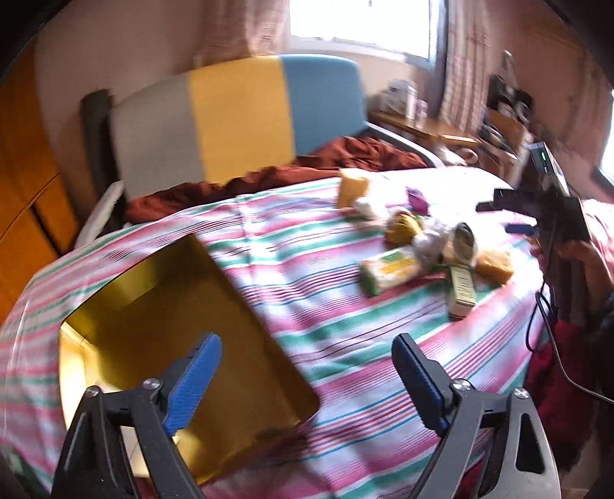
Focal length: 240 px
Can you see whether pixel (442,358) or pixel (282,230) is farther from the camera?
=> pixel (282,230)
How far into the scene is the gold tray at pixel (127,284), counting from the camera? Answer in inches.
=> 10.4
